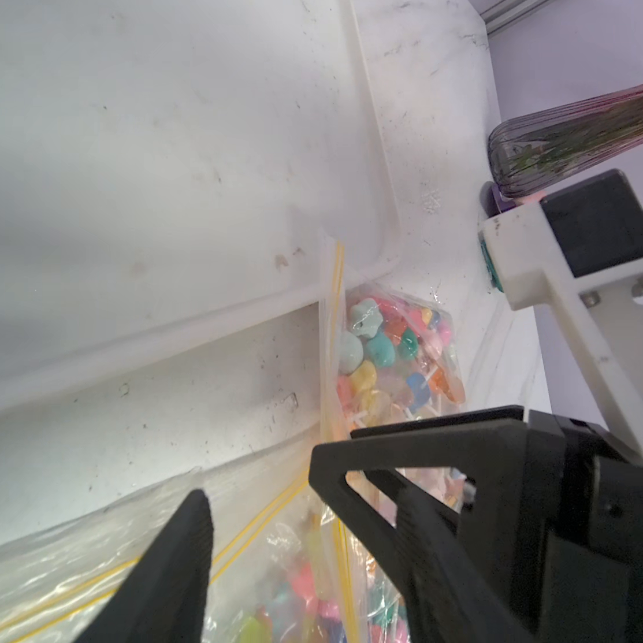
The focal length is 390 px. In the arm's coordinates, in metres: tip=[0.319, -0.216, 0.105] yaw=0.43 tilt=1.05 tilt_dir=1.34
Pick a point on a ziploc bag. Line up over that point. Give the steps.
Ziploc bag: at (32, 588)
Spot straight below the gripper: (151, 476)
Error right in the picture ≈ -0.035 m
Error up in the picture ≈ -0.027 m
Picture right, in the arm's axes = (cos(yaw), sin(yaw)) = (cos(0.43), sin(0.43)) = (0.909, 0.417)
Picture up, in the arm's axes = (-sin(yaw), cos(yaw)) = (-0.417, 0.909)
Move = error right × picture right + error up × picture up = -0.035 × (0.909, 0.417) + (-0.027) × (-0.417, 0.909) = (-0.021, -0.039) m
New position = tip + move = (0.319, -0.216) + (-0.021, -0.039) = (0.298, -0.255) m
Length of the move = √((-0.021)² + (-0.039)²) = 0.044 m
Already lined up (within 0.02 m)? 0.044 ≥ 0.02, so no
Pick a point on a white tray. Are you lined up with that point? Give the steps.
White tray: at (71, 143)
Spot straight below the gripper: (151, 476)
Error right in the picture ≈ -0.048 m
Error up in the picture ≈ 0.112 m
Picture right, in the arm's axes = (cos(yaw), sin(yaw)) = (cos(0.43), sin(0.43)) = (0.909, 0.417)
Picture up, in the arm's axes = (-sin(yaw), cos(yaw)) = (-0.417, 0.909)
Move = error right × picture right + error up × picture up = -0.048 × (0.909, 0.417) + 0.112 × (-0.417, 0.909) = (-0.090, 0.082) m
New position = tip + move = (0.319, -0.216) + (-0.090, 0.082) = (0.229, -0.134) m
Length of the move = √((-0.090)² + 0.082²) = 0.122 m
Lined up (within 0.02 m)? 0.122 ≥ 0.02, so no
